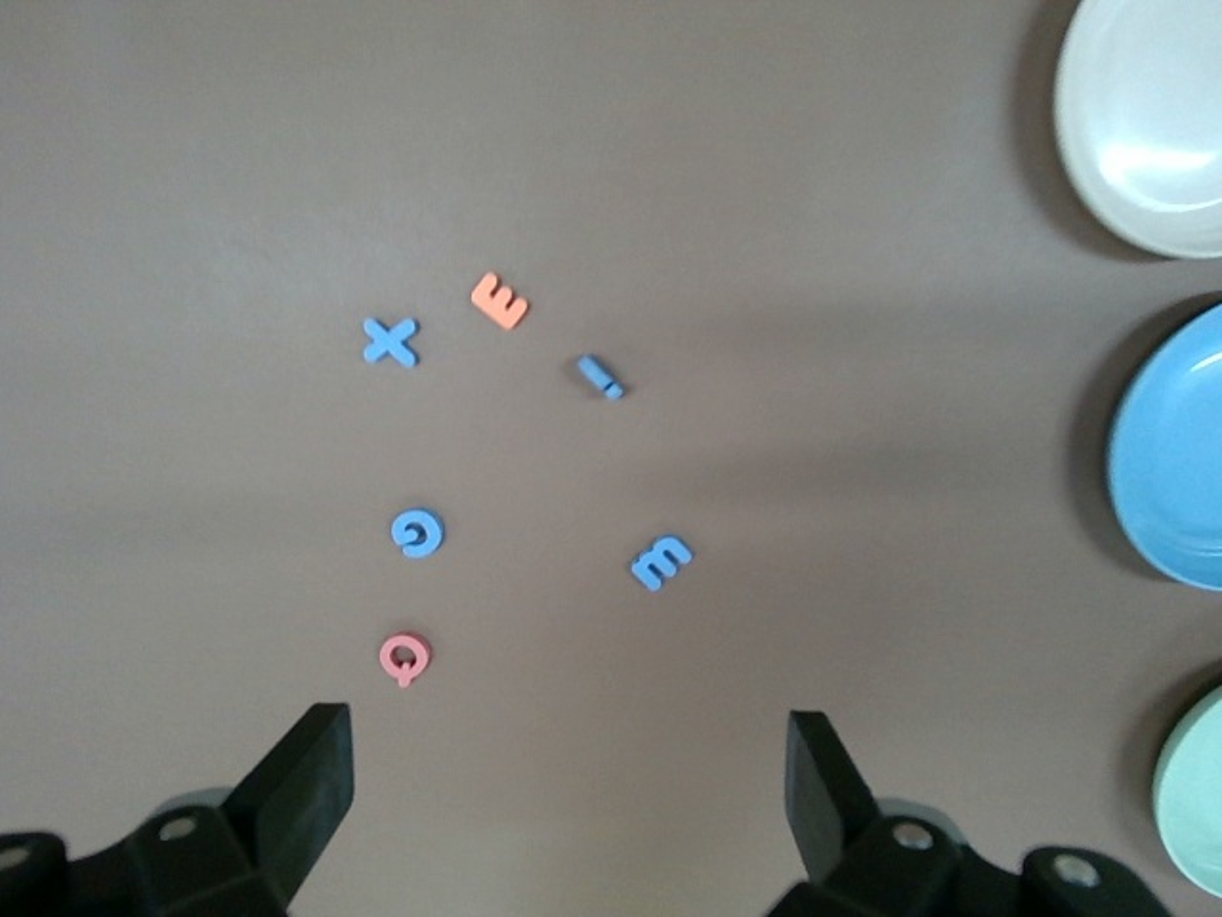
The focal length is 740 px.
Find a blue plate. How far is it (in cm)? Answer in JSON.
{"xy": [1165, 457], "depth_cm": 48.6}
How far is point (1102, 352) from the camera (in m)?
0.476
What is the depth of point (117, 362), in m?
0.464
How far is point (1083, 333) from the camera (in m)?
0.473
